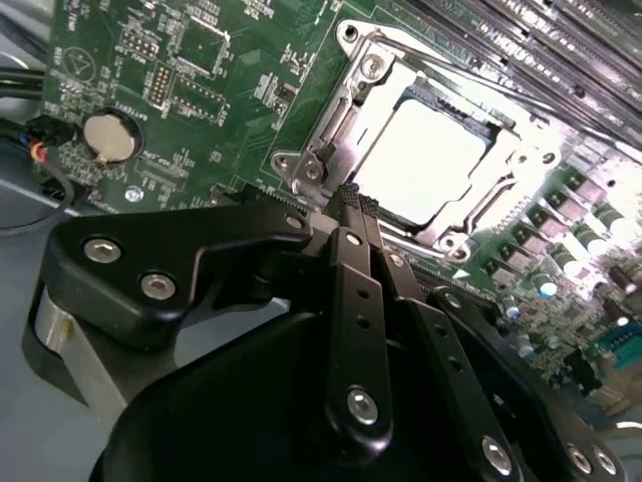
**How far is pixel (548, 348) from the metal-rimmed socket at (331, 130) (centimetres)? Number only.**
17.6

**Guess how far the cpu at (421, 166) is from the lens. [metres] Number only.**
0.157

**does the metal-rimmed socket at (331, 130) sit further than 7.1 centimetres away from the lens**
yes

